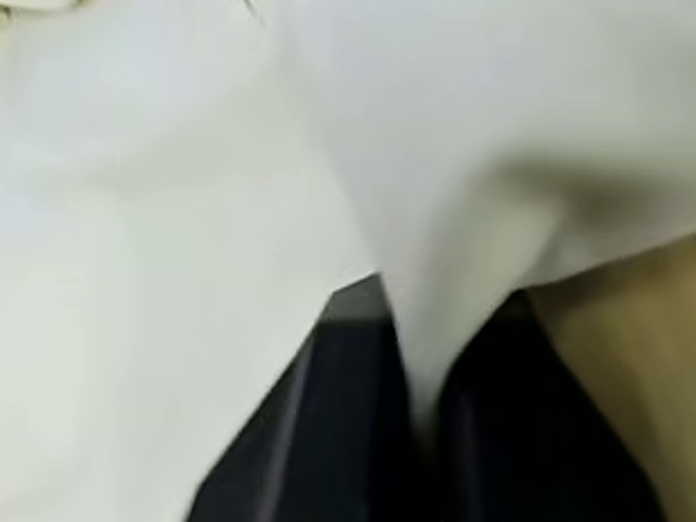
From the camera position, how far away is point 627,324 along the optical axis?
8.3 cm

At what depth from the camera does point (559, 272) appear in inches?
3.16

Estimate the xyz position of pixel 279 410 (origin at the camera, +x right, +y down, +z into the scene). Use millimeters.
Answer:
(-6, 13, 65)

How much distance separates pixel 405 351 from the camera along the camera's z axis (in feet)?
0.23

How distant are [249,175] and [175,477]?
5.4cm

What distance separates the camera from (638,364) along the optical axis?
3.34 inches

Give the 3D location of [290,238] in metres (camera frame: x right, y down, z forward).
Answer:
(-0.010, -0.004, 0.118)

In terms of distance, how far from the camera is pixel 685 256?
78 millimetres

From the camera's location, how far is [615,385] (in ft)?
0.28

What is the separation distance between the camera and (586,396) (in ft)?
0.21

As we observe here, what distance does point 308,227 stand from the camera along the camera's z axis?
11.6 centimetres

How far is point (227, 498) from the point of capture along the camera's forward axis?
0.06 meters

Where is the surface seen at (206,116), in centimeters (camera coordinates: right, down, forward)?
(-2.8, -2.9, 13.7)
